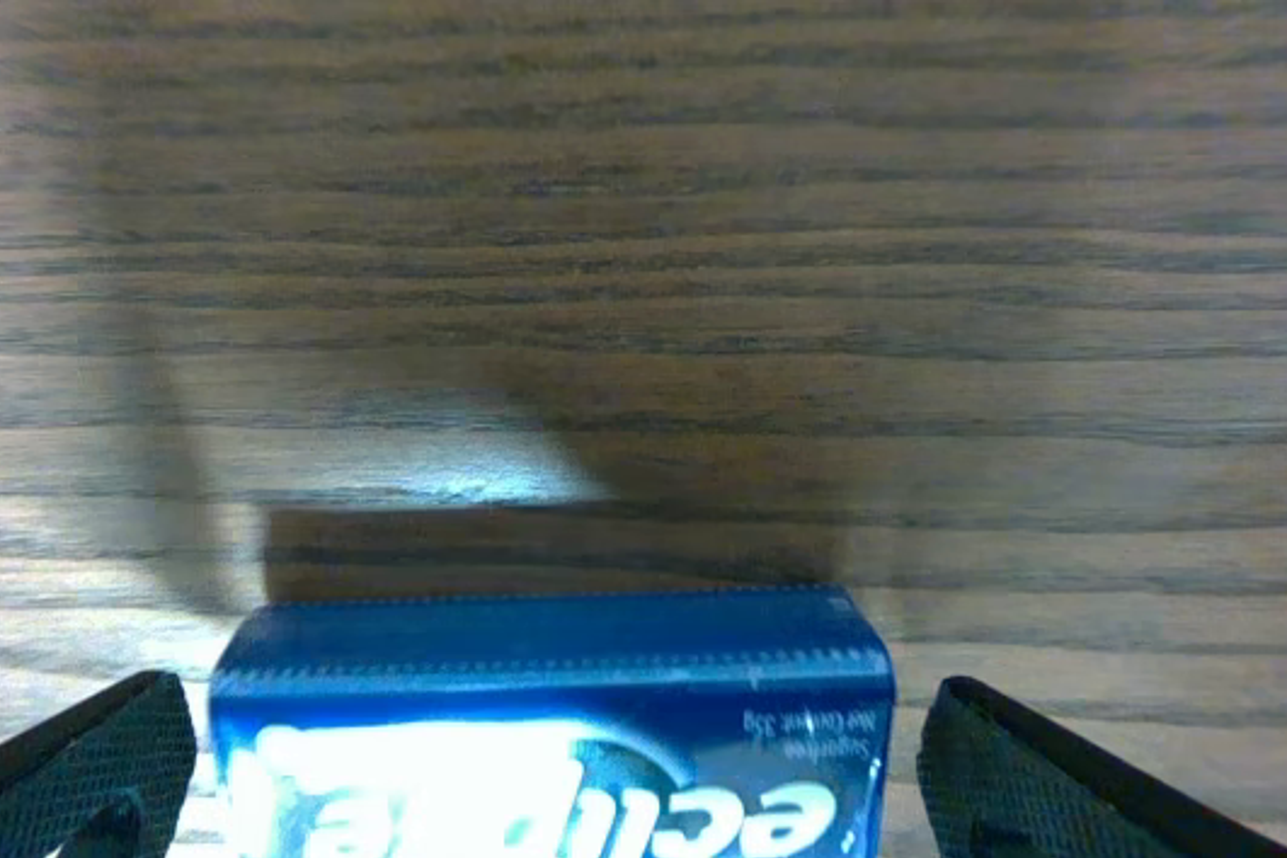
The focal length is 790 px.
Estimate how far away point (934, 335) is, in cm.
9.5
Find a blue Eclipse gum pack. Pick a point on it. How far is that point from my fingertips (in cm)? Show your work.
Where the fingertips would meet: pixel (541, 716), depth ≈ 9.5 cm
Blue Eclipse gum pack: pixel (616, 730), depth ≈ 8.8 cm
Forward = object depth − fingertip depth = 8.8 − 9.5 = -0.7 cm
Right of the fingertips ≈ 0.8 cm
Down from the fingertips ≈ -0.1 cm
Straight-line distance = √(forward² + right² + down²) = √((-0.7)² + 0.8² + (-0.1)²) = 1.1 cm
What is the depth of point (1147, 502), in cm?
10.1
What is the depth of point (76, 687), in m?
0.114
